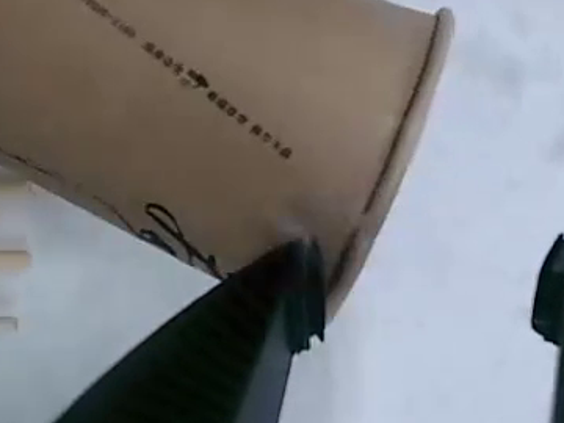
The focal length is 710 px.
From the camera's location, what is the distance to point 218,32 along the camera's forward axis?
130 millimetres

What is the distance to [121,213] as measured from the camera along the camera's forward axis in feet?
0.490

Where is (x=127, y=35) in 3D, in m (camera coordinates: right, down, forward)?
(-0.029, -0.033, 0.133)

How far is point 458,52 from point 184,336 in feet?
0.365

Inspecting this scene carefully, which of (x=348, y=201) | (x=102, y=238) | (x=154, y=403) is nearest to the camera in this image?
(x=154, y=403)

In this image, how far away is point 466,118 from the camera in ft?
0.608

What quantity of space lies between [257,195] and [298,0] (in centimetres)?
3.8

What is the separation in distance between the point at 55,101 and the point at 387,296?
0.108 m

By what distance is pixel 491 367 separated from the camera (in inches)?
8.34

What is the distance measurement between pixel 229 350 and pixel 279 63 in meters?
0.052

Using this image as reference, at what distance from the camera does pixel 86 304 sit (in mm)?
207

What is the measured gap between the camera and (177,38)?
0.430ft

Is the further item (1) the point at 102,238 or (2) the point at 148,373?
(1) the point at 102,238

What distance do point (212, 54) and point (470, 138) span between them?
8.6cm

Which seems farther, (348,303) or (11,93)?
(348,303)

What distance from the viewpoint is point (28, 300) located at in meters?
0.208

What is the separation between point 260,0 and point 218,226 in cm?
4.4

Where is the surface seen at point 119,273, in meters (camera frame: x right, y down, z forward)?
(-0.044, 0.017, 0.203)

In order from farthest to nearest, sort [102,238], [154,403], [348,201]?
[102,238] > [348,201] > [154,403]

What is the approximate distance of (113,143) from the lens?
13.9 cm

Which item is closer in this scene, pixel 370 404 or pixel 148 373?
pixel 148 373

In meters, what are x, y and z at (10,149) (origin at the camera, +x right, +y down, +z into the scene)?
(-0.056, -0.013, 0.152)

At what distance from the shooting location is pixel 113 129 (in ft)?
0.453
